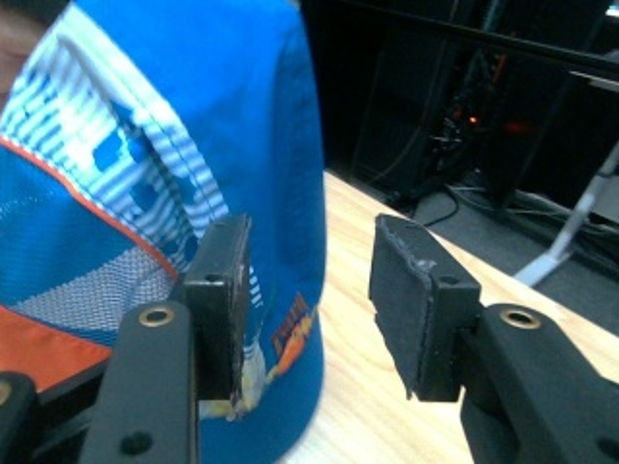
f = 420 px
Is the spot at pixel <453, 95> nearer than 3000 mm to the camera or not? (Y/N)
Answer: Y.
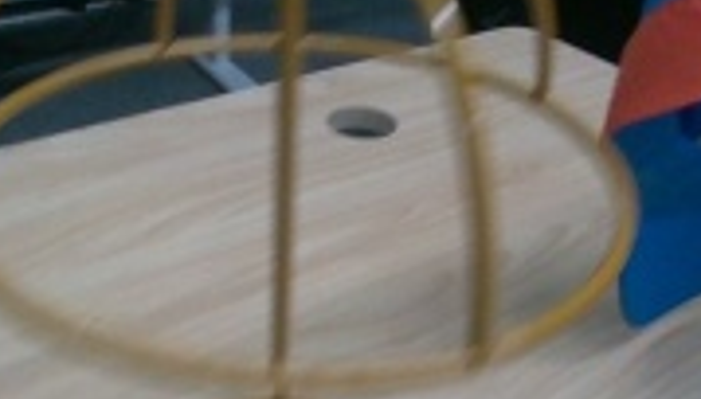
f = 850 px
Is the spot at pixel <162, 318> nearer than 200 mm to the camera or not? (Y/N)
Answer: N.
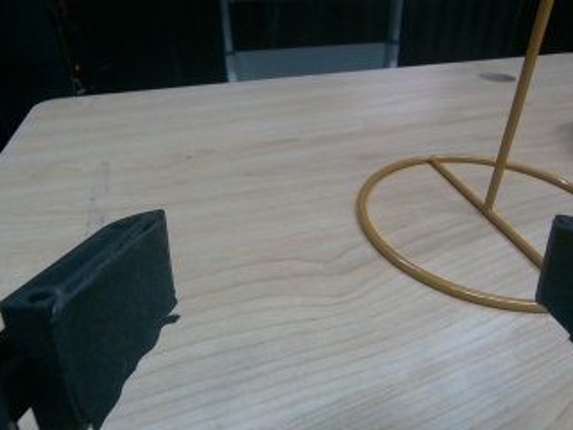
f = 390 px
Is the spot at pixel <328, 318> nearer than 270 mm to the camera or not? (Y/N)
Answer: Y.
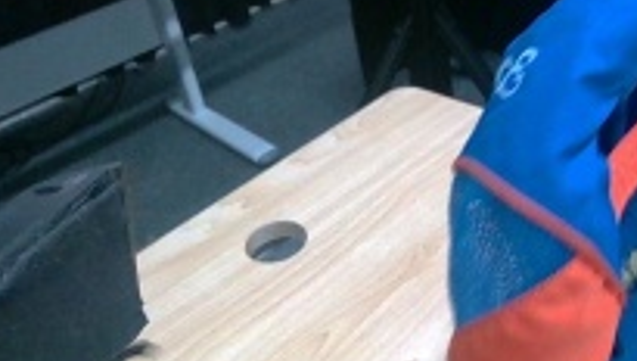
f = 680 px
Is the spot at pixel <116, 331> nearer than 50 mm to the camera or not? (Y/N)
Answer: N.
